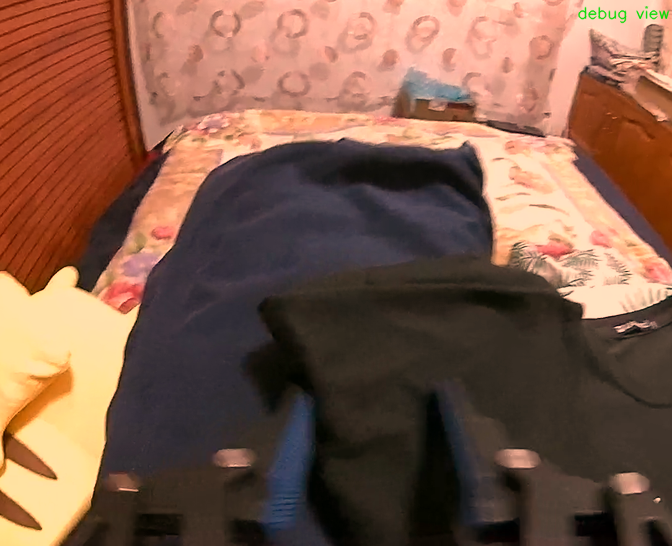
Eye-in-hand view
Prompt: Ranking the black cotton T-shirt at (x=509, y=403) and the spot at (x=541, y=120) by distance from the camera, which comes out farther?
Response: the spot at (x=541, y=120)

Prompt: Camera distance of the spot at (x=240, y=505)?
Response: The spot at (x=240, y=505) sits about 6.2 cm away.

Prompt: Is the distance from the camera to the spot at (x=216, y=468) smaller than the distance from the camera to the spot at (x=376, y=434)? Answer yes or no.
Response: yes

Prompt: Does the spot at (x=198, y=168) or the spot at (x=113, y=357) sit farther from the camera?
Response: the spot at (x=198, y=168)

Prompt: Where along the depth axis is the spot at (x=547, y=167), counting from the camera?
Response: The spot at (x=547, y=167) sits about 101.5 cm away.

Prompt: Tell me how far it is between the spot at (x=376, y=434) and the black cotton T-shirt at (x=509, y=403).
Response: My estimate is 5.7 cm.

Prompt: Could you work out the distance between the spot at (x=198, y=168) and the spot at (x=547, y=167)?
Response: My estimate is 99.0 cm.

